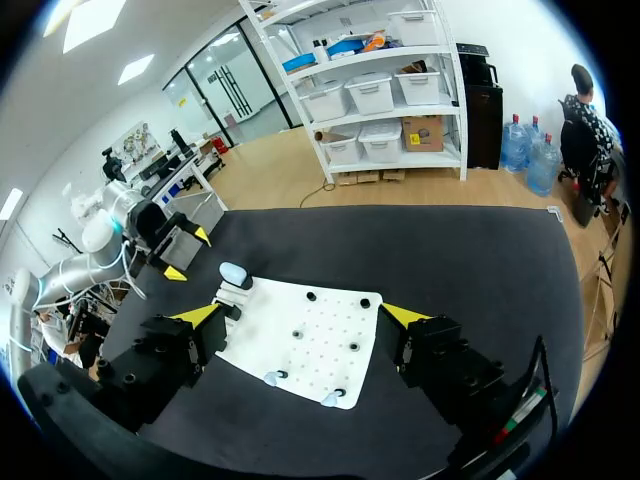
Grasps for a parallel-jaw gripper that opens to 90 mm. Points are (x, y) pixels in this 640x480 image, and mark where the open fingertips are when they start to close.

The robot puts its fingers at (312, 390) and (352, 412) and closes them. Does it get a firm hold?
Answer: Yes

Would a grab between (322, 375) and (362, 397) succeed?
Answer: No

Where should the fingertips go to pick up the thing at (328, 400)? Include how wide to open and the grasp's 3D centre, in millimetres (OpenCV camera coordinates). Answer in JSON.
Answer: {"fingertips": [[322, 389], [348, 404]], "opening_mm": 37, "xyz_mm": [32, 189, 188]}

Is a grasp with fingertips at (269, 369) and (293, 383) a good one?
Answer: Yes

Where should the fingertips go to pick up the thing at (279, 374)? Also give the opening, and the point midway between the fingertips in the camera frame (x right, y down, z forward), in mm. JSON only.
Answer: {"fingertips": [[276, 391], [280, 365]], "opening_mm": 39, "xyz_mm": [-38, 186, 224]}

